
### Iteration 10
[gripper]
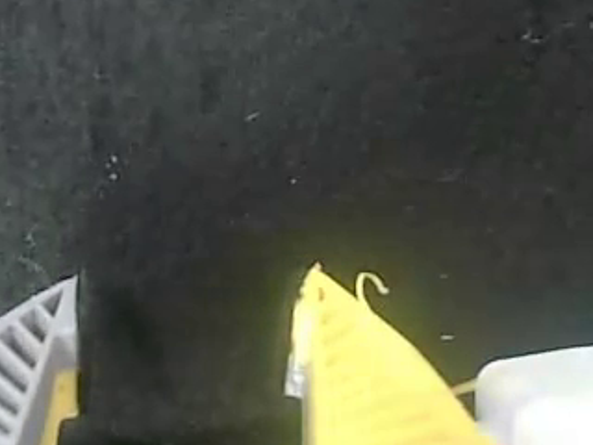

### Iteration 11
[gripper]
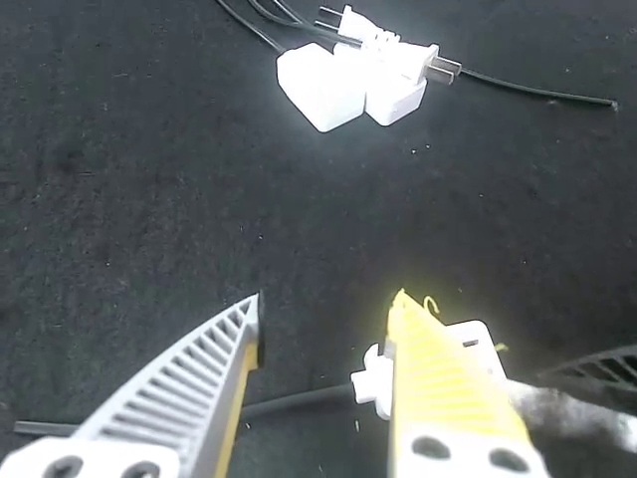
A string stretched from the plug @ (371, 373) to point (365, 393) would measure 0.008 metres.

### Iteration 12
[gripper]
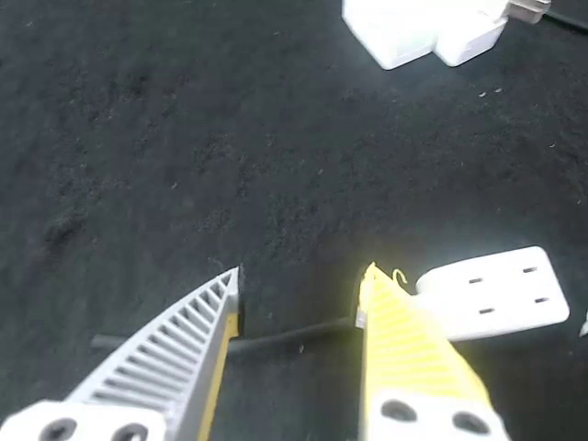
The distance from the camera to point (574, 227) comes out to 0.187 metres.
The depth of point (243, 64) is 0.227 metres.
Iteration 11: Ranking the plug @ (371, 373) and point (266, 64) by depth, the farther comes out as point (266, 64).
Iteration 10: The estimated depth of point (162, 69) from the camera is 0.122 metres.
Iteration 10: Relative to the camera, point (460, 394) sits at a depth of 0.139 metres.
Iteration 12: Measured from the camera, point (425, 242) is 0.187 metres away.
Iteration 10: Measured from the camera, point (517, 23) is 0.130 metres away.
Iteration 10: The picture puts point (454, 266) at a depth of 0.136 metres.
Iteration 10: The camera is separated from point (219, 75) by 0.123 metres.
